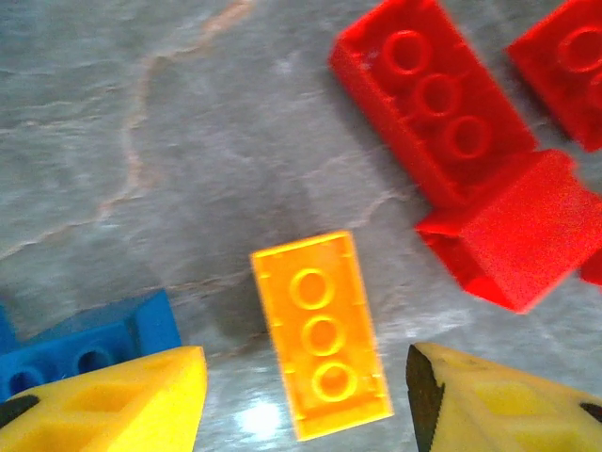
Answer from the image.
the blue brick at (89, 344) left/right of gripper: Left
